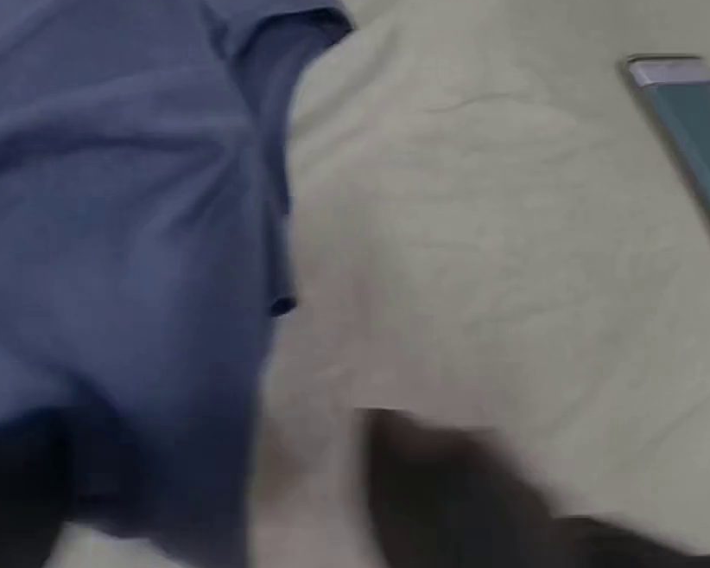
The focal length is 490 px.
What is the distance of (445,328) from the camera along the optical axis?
15.7 cm

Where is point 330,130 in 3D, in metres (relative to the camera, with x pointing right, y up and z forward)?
(-0.008, 0.058, 0.183)

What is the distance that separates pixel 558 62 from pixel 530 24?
2.8 cm

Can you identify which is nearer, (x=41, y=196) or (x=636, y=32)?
(x=41, y=196)

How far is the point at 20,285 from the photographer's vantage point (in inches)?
6.77

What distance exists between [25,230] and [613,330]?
0.800ft

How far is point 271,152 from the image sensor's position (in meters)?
0.183

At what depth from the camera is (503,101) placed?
0.670 feet

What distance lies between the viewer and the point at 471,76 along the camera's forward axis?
20.8 cm

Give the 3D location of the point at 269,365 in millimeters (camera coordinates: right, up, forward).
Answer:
(-25, -25, 149)

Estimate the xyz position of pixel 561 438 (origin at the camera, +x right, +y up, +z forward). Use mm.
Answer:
(68, -50, 150)

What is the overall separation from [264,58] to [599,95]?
0.164 metres

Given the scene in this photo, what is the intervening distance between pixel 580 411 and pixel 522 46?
0.170 metres

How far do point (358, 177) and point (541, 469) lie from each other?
0.384 feet

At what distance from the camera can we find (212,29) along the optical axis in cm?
19.0

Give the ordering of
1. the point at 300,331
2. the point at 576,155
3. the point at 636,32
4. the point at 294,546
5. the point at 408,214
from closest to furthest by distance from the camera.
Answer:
the point at 294,546 → the point at 300,331 → the point at 408,214 → the point at 576,155 → the point at 636,32

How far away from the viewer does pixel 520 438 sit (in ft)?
0.485

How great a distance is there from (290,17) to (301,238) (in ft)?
0.371

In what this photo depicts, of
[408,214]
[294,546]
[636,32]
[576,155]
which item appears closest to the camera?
[294,546]

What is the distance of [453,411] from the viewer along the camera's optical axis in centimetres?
14.7

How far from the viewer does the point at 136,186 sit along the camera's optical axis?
198 mm

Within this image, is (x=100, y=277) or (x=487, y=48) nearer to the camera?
(x=100, y=277)
